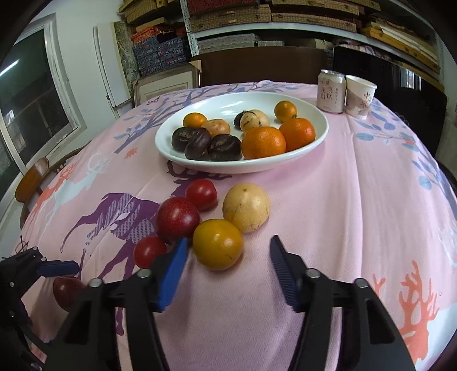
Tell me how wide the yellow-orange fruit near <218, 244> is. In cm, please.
Close to 3.6 cm.

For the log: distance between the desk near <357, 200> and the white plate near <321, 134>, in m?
Best guess: 0.087 m.

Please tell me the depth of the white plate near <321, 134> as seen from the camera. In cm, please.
That's 18.0 cm.

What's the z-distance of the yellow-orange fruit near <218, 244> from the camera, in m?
Depth: 0.112 m.

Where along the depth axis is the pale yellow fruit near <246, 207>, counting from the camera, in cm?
13.0 cm.

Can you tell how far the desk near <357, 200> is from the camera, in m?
The desk near <357, 200> sits about 0.147 m away.

